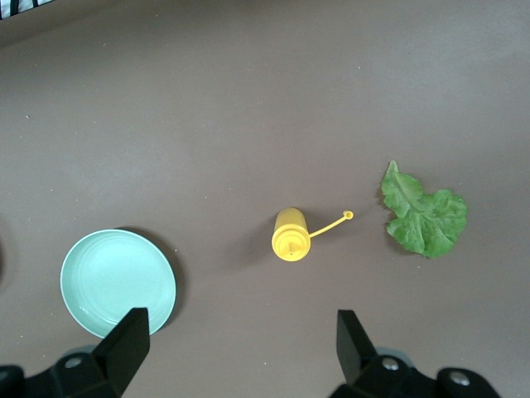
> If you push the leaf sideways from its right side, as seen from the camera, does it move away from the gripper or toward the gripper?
toward the gripper
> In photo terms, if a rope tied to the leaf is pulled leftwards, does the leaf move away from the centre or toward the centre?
toward the centre
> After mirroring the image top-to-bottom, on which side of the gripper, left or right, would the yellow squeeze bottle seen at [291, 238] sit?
right
